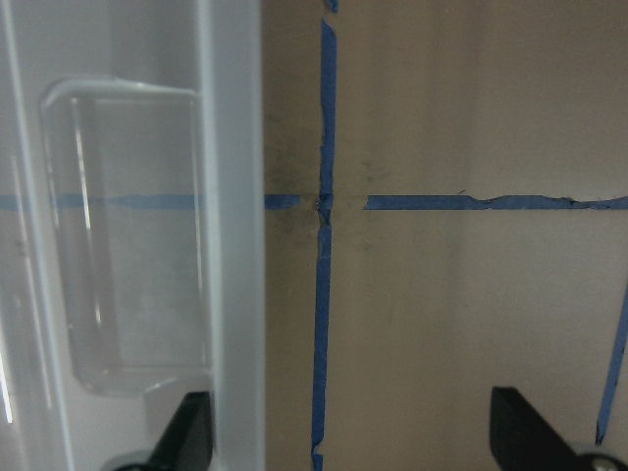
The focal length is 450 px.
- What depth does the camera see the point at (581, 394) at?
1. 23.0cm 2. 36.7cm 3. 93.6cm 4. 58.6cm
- 2. 36.7cm
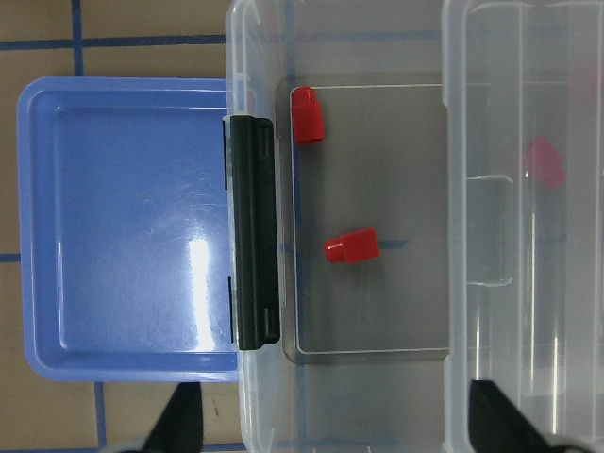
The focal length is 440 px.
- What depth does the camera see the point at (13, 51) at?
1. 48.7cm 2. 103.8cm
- 1. 48.7cm
